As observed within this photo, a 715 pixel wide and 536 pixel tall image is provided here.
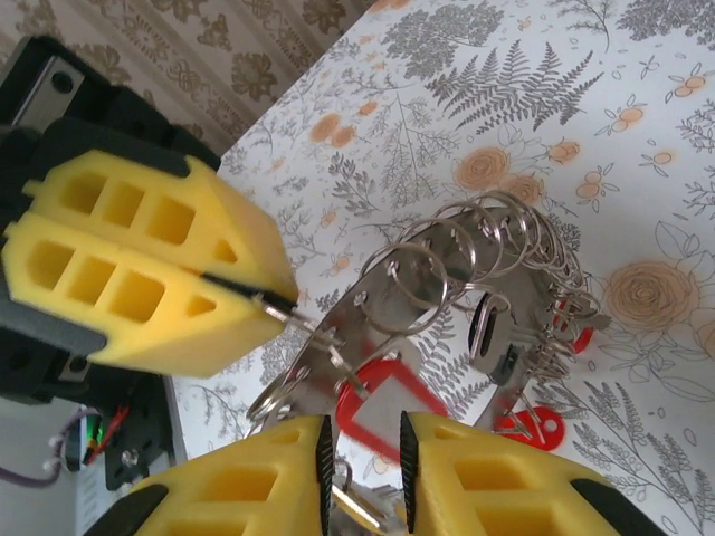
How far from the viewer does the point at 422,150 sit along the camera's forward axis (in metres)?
0.372

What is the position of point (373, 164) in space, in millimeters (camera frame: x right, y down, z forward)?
(12, -94, 399)

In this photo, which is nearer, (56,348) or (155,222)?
(155,222)

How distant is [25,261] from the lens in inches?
3.85

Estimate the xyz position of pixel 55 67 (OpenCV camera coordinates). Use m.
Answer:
(-0.091, -0.059, 0.128)

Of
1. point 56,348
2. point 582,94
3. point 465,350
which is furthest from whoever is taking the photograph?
point 582,94

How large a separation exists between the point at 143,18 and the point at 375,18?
11.36 inches

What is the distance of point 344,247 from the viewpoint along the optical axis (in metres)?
0.365

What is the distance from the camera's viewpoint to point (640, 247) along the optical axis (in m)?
0.235

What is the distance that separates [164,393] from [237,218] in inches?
13.97

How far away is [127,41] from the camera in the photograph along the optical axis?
53.9cm

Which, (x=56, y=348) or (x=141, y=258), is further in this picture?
(x=56, y=348)

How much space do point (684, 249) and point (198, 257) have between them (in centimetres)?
23.9

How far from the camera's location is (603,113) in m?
0.290

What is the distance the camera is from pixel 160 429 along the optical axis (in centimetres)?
36.4

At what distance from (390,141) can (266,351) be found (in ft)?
0.714

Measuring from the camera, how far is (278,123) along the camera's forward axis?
548 millimetres

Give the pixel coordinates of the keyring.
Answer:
(318,335)
